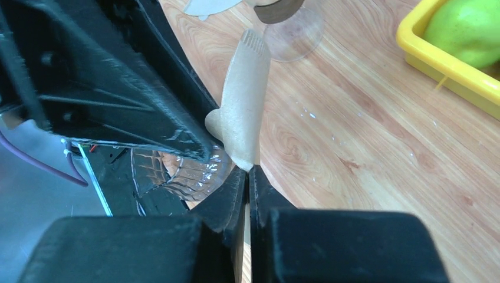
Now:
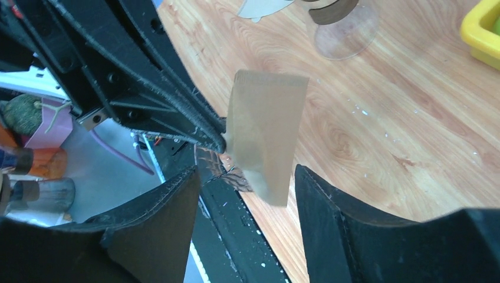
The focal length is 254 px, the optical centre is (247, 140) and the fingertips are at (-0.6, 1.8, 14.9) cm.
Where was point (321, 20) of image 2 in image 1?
[267, 18]
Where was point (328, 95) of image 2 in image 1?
[277, 97]
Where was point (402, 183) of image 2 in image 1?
[348, 186]
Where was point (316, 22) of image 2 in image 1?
[262, 20]
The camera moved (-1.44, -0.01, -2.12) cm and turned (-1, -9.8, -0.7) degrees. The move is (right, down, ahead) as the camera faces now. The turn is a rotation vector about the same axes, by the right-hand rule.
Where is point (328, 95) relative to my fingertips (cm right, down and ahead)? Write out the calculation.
Match in image 1: (277, 97)
Lens distortion: small
With the camera's turn undone = (277, 97) rotated by (1, 9.8, 0.7) degrees = (323, 91)
Shift in x = 323 − 328 = -5 px, too small to triangulate
Depth by eye ≈ 34.8 cm
Right of the camera = (x − centre x) × depth ÷ focal length = (328 − 247) × 34.8 ÷ 254 = 11.1 cm
Down from the camera = (y − centre y) × depth ÷ focal length = (95 − 140) × 34.8 ÷ 254 = -6.2 cm
Offset = (right, down, depth) − fingertips = (11.1, -6.2, 34.8) − (-0.6, 1.8, 14.9) = (11.7, -8.0, 19.9) cm
Would closing now pinch that exact spot? no
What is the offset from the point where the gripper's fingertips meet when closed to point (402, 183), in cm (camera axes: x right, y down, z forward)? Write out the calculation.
Match in image 1: (348, 186)
Lens distortion: small
With the camera's turn undone = (348, 186) rotated by (1, 9.8, 0.7) degrees = (401, 187)
Shift in y = 187 − 183 = 4 px, too small to triangulate
Depth by eye ≈ 28.5 cm
Right of the camera ≈ 17.6 cm
Down from the camera ≈ 5.0 cm
Offset = (right, down, depth) − fingertips = (17.6, 5.0, 28.5) − (-0.6, 1.8, 14.9) = (18.2, 3.2, 13.6) cm
Would closing now pinch that exact spot? no
